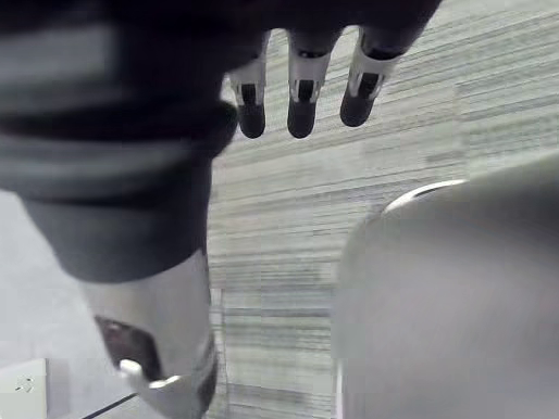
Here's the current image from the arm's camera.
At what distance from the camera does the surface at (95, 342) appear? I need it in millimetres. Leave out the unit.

524

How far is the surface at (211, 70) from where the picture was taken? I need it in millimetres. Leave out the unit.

50

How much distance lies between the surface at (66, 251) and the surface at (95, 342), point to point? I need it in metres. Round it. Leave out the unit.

0.58

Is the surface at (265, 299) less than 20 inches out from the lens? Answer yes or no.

No.

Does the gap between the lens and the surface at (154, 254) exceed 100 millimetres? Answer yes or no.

No.

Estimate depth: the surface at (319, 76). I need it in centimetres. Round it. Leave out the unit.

13

